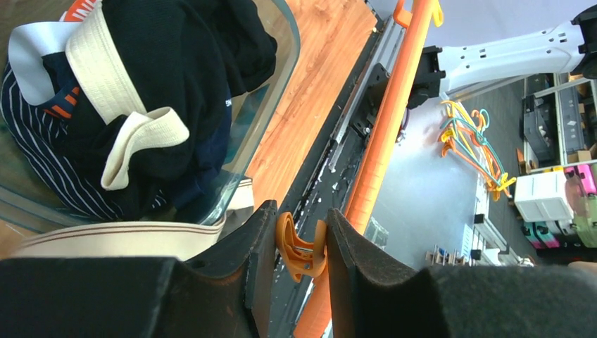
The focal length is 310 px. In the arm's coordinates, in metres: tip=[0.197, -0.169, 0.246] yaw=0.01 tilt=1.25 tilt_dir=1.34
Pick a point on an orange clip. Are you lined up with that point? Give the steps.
Orange clip: at (303, 253)
Spot straight below the gripper: (201, 232)
Offset right in the image ≈ 0.003 m
Offset up in the image ≈ -0.021 m
Image right, in the arm's axes = (cos(yaw), sin(yaw)) = (cos(0.01), sin(0.01)) = (1.000, 0.010)
Image up, in the arm's axes = (-sin(yaw), cos(yaw)) = (-0.010, 1.000)
Move = offset right × image right + offset up × image up = 0.003 × (1.000, 0.010) + (-0.021) × (-0.010, 1.000) = (0.003, -0.021) m
Goal = tip + move = (0.197, -0.169) + (0.003, -0.021) = (0.200, -0.190) m
Distance to move = √(0.003² + (-0.021)²) = 0.021 m
Lined up (within 0.02 m)? 0.021 ≥ 0.02, so no
